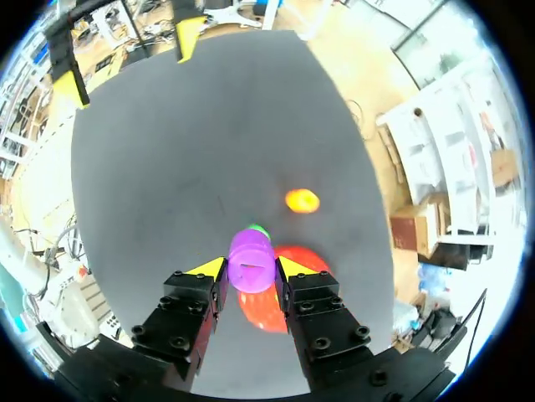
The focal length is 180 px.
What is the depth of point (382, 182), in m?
1.19
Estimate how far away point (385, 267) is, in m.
0.33
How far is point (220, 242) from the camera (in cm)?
28.6
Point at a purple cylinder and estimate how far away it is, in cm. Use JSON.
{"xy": [252, 255], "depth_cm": 11.6}
